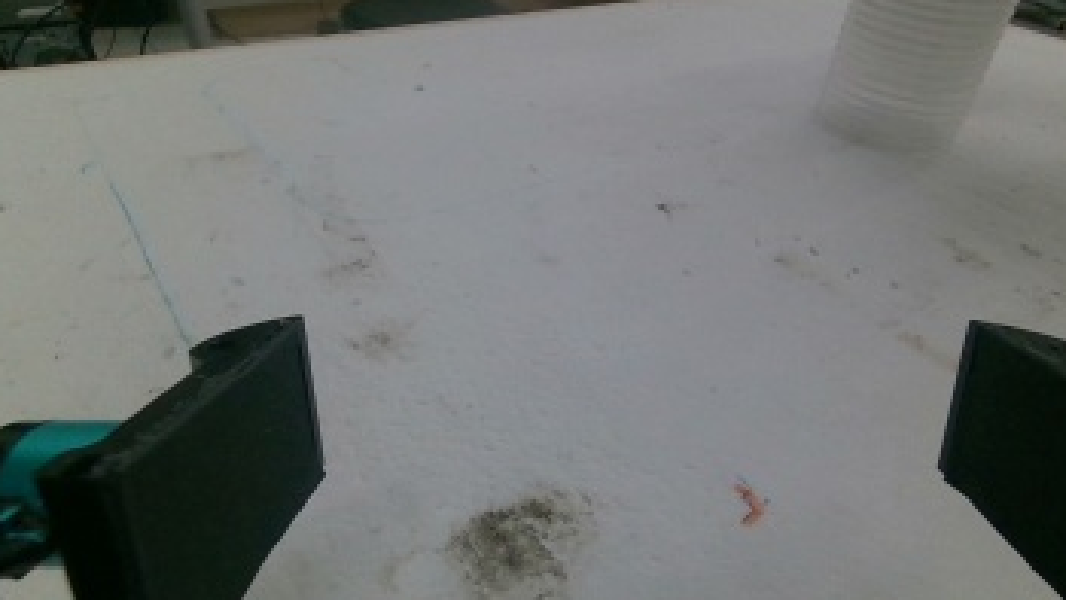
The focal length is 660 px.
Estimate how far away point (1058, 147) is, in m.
0.352
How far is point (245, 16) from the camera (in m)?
1.572
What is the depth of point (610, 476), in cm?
15.7
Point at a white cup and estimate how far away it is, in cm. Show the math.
Position in the image: (927, 22)
Opposite edges: (846, 25), (985, 69)
Size in pixels = sqrt((985 - 846)**2 + (69 - 25)**2) = 146 px
Actual size ~ 6.7 cm
Distance from the camera = focal length * actual size / size in pixels = 660 * 6.7 / 146 = 30.3 cm
